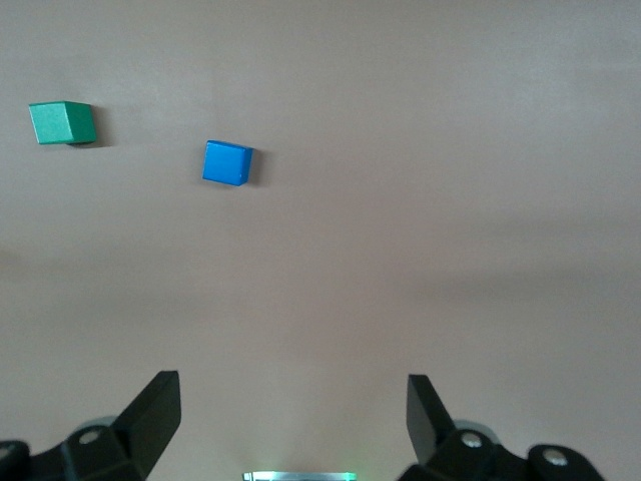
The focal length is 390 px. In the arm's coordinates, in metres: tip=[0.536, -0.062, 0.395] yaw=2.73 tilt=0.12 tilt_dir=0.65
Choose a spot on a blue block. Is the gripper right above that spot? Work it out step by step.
Blue block: at (227, 160)
Spot straight below the gripper: (329, 221)
Gap right in the image ≈ -0.126 m
Gap up in the image ≈ 0.088 m
Image right, in the arm's axes = (cos(yaw), sin(yaw)) = (cos(2.73), sin(2.73)) = (-0.916, 0.400)
Image up, in the arm's axes = (-sin(yaw), cos(yaw)) = (-0.400, -0.916)
Move = gap right × image right + gap up × image up = -0.126 × (-0.916, 0.400) + 0.088 × (-0.400, -0.916) = (0.080, -0.131) m
Target = tip + move = (0.536, -0.062) + (0.080, -0.131) = (0.616, -0.193) m
Length of the move = √(0.080² + (-0.131)²) = 0.153 m
Lined up (within 0.02 m)? 0.153 ≥ 0.02, so no
